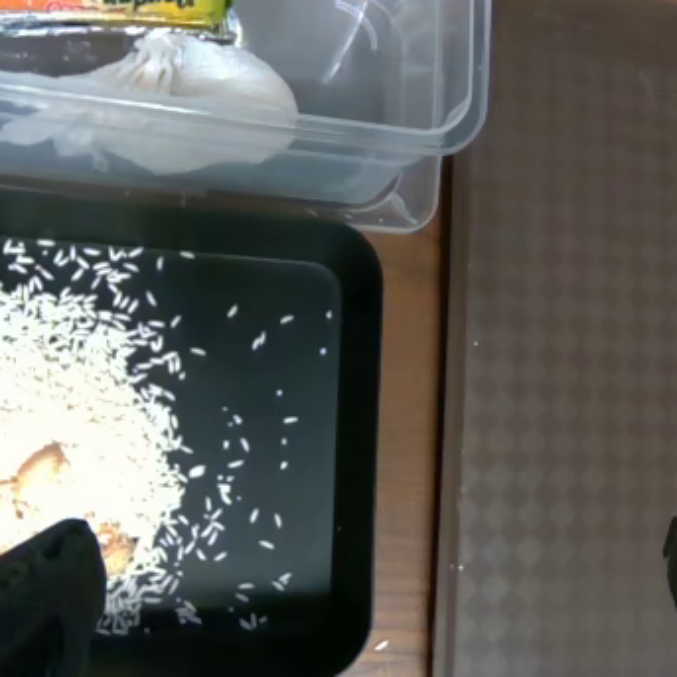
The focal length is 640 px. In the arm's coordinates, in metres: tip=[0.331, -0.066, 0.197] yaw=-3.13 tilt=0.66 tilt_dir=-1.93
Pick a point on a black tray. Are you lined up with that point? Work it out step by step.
Black tray: at (271, 265)
Spot straight below the gripper: (255, 462)
Gap right in the image ≈ 0.005 m
Gap up in the image ≈ 0.092 m
Image right, in the arm's axes = (cos(yaw), sin(yaw)) = (cos(-3.13), sin(-3.13)) = (-1.000, -0.012)
Image up, in the arm's axes = (-sin(yaw), cos(yaw)) = (0.012, -1.000)
Move = gap right × image right + gap up × image up = 0.005 × (-1.000, -0.012) + 0.092 × (0.012, -1.000) = (-0.004, -0.092) m
Target = tip + move = (0.331, -0.066) + (-0.004, -0.092) = (0.327, -0.158) m
Distance to move = √((-0.004)² + (-0.092)²) = 0.092 m
Lined up (within 0.02 m)? 0.092 ≥ 0.02, so no
